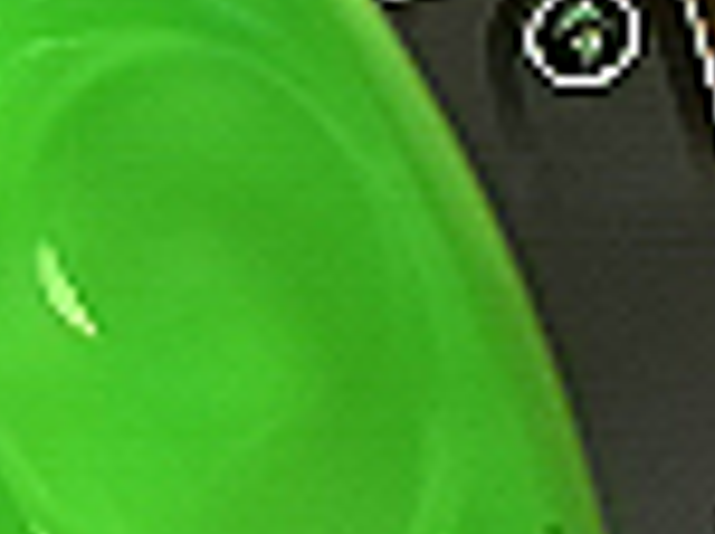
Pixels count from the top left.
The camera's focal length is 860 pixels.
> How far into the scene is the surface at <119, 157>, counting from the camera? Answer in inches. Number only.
6.6
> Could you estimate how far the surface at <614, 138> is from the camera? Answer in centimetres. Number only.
44.3
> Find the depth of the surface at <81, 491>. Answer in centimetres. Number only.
17.6
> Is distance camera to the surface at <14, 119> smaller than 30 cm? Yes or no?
yes
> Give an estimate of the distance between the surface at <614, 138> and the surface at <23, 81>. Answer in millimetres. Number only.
340
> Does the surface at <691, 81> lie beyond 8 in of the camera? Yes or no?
yes
